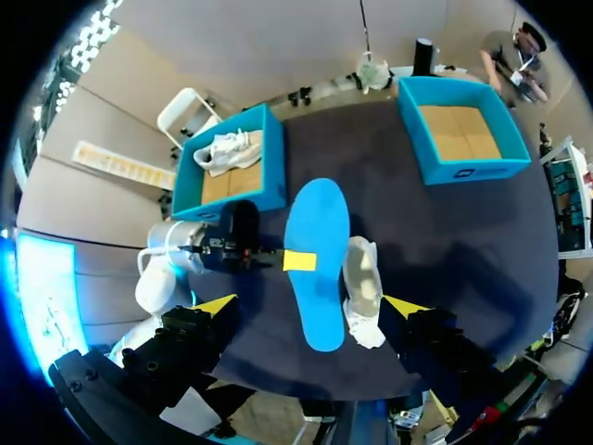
(1) Between the spot at pixel <347, 184> and the insole at <321, 260>, which is nearer the lens? Use a full sentence.
Solution: Of the spot at pixel <347, 184> and the insole at <321, 260>, the one nearer the lens is the insole at <321, 260>.
(2) Camera distance of the shoe at <360, 288>? Use a full sentence.
Solution: Relative to the camera, the shoe at <360, 288> sits at a depth of 39.8 cm.
(3) The spot at pixel <154, 135> and the insole at <321, 260>: distance? Use a full sentence.
Solution: The actual distance between the spot at pixel <154, 135> and the insole at <321, 260> is close to 254.2 cm.
